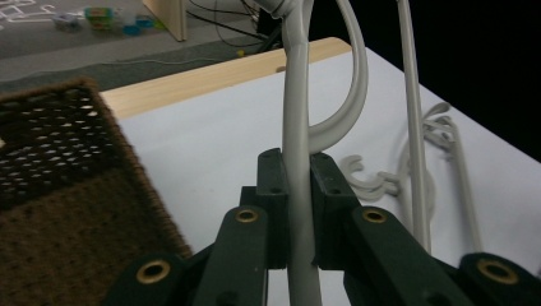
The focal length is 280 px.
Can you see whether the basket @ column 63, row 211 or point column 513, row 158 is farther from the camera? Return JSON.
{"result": "point column 513, row 158"}

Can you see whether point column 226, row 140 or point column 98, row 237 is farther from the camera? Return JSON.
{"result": "point column 226, row 140"}

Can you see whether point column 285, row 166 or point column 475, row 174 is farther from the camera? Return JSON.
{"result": "point column 475, row 174"}

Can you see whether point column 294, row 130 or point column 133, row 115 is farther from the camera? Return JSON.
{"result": "point column 133, row 115"}

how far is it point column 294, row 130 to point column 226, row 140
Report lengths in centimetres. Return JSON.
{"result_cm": 33.1}

